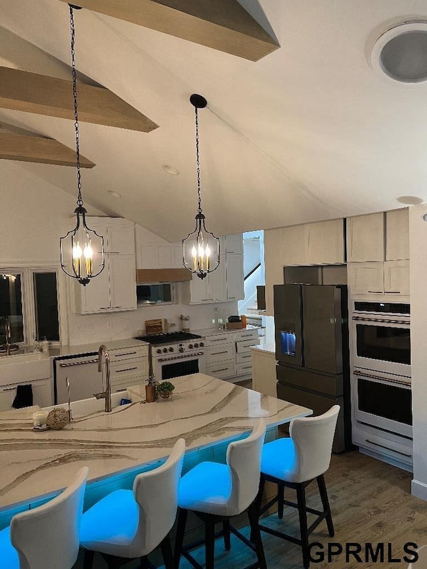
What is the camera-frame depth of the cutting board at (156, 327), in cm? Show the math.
Edges: (144, 327), (164, 327)
Physical size across the line of sight ≈ 30.2 cm
Apparent size = 164 − 144 = 20 px
Focal length ≈ 440 px
Distance = focal length × physical size ÷ apparent size = 440 × 30.2 ÷ 20 = 664.4 cm
